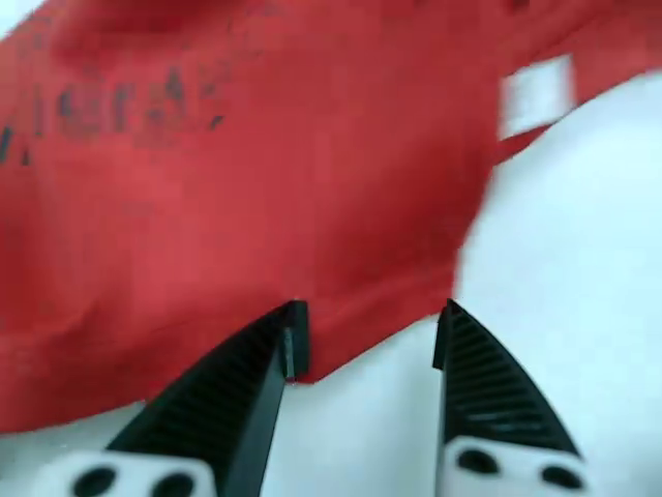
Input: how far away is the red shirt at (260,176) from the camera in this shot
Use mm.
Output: It's about 157 mm away.
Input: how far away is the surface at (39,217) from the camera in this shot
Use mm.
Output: It's about 159 mm away.
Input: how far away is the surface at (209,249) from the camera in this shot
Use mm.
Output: It's about 158 mm away.
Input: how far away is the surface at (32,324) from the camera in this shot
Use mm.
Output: It's about 160 mm away.
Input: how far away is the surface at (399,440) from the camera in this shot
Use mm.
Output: It's about 172 mm away.
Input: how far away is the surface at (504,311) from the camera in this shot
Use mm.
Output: It's about 159 mm away.
